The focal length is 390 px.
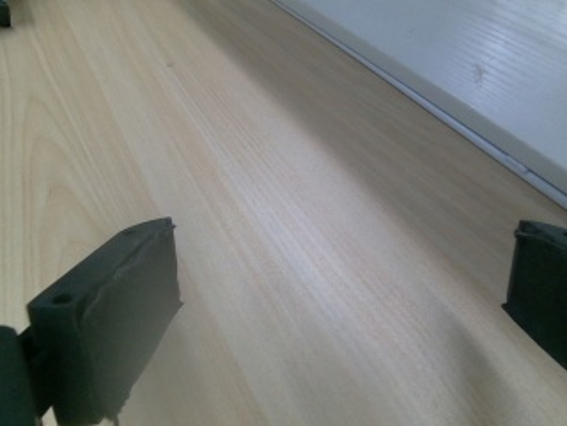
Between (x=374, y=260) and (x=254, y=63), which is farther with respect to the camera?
(x=254, y=63)

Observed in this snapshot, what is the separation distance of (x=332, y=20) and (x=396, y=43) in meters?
0.043

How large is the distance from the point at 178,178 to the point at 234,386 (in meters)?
0.095

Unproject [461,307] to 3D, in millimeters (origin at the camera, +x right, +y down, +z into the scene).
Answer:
(60, 32, 126)

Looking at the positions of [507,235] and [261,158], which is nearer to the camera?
[507,235]

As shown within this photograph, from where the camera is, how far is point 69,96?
0.764 ft

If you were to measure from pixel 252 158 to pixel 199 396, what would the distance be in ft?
0.330

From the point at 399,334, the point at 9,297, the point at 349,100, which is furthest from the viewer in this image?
the point at 349,100

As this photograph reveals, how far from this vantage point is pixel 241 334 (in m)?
0.132

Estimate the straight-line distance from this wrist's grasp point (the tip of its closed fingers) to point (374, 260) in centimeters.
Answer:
3.5

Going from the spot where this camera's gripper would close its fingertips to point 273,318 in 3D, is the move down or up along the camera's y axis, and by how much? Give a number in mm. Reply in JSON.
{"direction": "down", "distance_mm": 30}

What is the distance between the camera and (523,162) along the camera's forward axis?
0.477 ft

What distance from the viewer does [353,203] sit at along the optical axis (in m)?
0.155

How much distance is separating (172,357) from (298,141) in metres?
0.106

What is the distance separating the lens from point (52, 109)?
228 millimetres

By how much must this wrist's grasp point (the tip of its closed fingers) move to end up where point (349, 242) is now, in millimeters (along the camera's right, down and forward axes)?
(9, 5, 34)

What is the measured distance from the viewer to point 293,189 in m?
0.165

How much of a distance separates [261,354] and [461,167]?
4.33 inches

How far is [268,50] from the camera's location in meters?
0.232

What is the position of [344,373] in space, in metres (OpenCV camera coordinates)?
(0.019, 0.050, 0.120)

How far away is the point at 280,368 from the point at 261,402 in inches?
0.45

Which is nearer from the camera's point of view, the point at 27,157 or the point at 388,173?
the point at 388,173

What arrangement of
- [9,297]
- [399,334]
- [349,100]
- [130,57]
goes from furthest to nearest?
1. [130,57]
2. [349,100]
3. [9,297]
4. [399,334]

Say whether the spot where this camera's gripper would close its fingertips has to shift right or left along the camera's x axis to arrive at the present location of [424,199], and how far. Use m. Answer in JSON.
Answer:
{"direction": "right", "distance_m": 0.040}

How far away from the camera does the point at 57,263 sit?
0.529 feet

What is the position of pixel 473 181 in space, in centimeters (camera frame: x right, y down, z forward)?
(7.8, -1.3, 15.3)

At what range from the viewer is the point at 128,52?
0.836 feet
